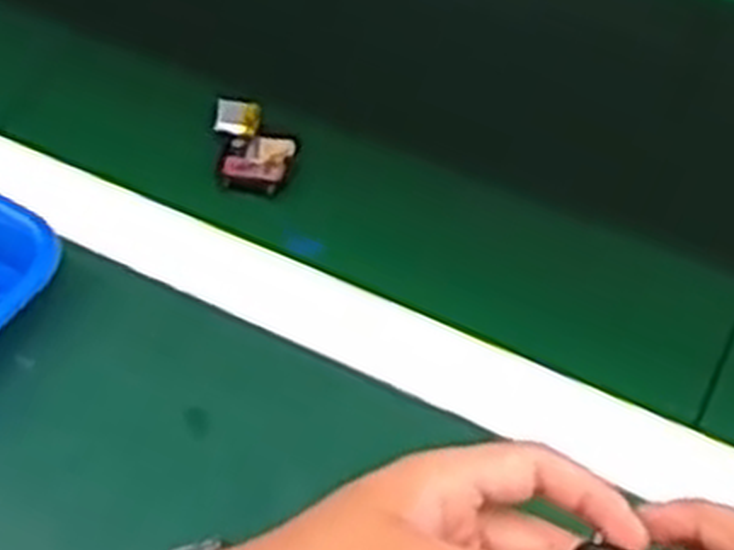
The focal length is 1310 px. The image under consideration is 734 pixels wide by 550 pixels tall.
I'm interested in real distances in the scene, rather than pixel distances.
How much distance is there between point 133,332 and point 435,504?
0.172m

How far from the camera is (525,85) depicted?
1322mm

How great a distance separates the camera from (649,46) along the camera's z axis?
1.280 metres

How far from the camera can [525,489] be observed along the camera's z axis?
461 millimetres

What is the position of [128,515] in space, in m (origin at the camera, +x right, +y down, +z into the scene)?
(-0.099, 0.100, 0.540)

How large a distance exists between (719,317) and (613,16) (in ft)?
2.409

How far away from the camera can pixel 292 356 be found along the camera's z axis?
1.843ft

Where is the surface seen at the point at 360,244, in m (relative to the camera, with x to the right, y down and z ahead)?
(-0.004, -0.015, 0.627)

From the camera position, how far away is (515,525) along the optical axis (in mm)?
471

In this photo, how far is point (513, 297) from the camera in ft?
2.024

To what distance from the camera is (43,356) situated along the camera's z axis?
0.556m

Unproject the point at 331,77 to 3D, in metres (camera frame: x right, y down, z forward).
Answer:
(-0.038, -0.204, 1.346)

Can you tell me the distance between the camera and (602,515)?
45.4 centimetres

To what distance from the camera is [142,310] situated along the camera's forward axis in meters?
0.565
